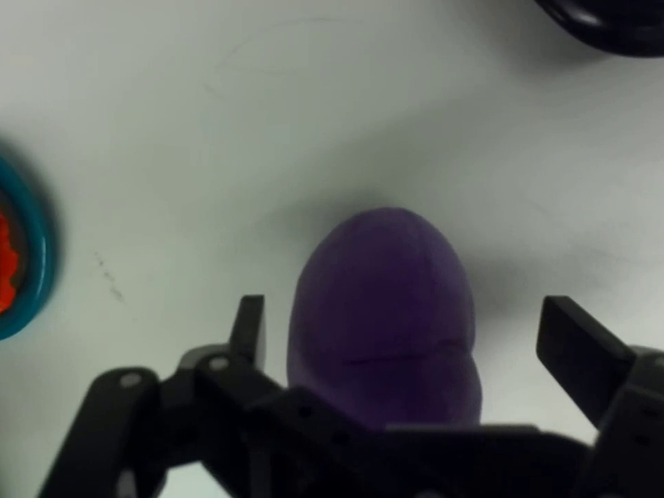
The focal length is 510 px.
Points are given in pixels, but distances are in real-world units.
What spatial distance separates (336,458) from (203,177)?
15.1 cm

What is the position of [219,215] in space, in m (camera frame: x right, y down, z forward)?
(-0.047, -0.014, 0.209)

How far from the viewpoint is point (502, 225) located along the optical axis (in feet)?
0.622

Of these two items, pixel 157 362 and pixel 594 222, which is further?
pixel 157 362

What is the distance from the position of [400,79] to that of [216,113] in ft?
0.240

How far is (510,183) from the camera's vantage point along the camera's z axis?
0.187 meters

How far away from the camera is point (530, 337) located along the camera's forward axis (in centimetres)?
19.4

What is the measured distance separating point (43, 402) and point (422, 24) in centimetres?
24.0

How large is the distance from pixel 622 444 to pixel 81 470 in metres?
0.089

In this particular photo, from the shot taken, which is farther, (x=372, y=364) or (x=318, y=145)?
(x=318, y=145)

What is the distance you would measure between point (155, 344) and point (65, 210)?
7.3 cm

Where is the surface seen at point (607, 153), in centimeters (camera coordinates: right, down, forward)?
(9.4, -3.3, 18.0)

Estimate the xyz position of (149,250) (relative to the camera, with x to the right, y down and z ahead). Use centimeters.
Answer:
(-8.0, 0.1, 21.7)

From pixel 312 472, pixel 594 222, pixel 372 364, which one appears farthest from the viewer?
pixel 594 222

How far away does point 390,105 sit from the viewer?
0.190 meters

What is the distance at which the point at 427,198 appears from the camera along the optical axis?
0.193 metres

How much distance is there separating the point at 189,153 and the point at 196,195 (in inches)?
0.68

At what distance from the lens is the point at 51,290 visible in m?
0.230

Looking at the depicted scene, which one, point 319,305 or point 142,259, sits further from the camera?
point 142,259

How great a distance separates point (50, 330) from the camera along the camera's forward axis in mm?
233

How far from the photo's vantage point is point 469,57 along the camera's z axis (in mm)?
183

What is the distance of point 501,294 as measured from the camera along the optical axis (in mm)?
194

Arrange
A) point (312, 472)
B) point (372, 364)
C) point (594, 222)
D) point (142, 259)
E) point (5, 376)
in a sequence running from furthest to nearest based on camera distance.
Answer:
point (5, 376)
point (142, 259)
point (594, 222)
point (372, 364)
point (312, 472)
